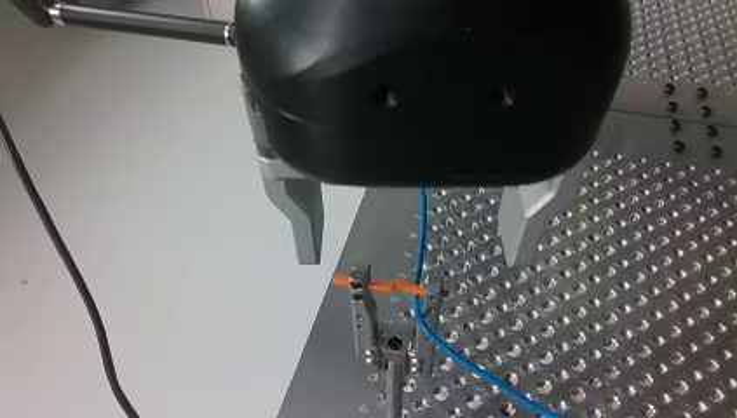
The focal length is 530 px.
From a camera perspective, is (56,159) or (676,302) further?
(56,159)

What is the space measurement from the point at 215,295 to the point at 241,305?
6.9 centimetres

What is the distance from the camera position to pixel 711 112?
0.502 metres

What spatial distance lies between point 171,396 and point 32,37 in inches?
64.33

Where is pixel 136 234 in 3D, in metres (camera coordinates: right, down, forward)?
(-0.561, 0.062, 1.294)

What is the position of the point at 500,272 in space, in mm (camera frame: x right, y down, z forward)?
(96, 46, 381)

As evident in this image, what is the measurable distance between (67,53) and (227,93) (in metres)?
0.657

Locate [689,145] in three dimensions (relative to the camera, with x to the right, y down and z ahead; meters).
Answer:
(0.285, -0.056, 0.471)

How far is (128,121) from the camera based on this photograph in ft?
5.328

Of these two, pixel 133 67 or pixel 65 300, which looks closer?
pixel 65 300

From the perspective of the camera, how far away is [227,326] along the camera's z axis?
1097mm

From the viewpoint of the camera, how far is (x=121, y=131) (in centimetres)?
159.2

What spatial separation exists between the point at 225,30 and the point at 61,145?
1103 mm

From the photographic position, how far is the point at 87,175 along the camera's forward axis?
4.763ft

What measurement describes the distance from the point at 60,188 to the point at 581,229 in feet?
4.605

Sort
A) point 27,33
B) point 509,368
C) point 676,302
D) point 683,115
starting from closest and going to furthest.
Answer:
point 509,368
point 676,302
point 683,115
point 27,33

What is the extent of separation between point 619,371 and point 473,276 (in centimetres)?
11.1

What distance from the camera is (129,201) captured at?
4.527 ft

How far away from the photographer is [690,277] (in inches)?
14.68

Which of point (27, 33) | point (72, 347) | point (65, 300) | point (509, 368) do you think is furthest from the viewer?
point (27, 33)

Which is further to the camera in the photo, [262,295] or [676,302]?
[262,295]

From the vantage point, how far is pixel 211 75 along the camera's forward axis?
1.786m

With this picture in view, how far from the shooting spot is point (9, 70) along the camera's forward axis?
183.3 centimetres
